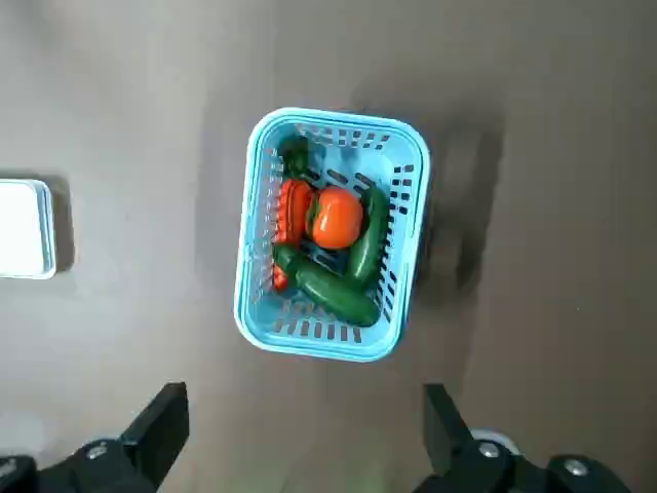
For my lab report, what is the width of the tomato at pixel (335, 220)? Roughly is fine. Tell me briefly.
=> 60 millimetres wide.
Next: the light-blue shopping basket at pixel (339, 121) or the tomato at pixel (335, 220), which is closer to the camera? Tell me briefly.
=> It looks like the light-blue shopping basket is nearer.
